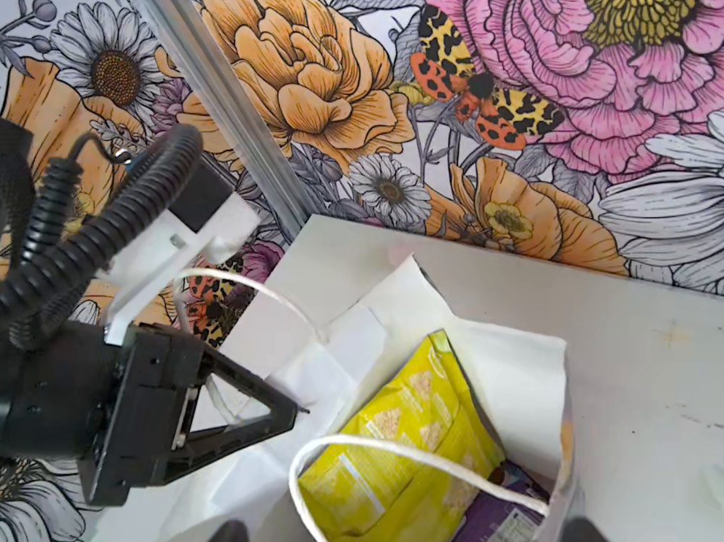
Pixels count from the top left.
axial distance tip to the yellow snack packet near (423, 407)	0.190 m.
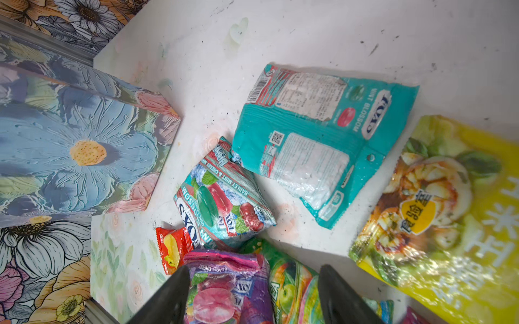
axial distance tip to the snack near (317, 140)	0.093 m.
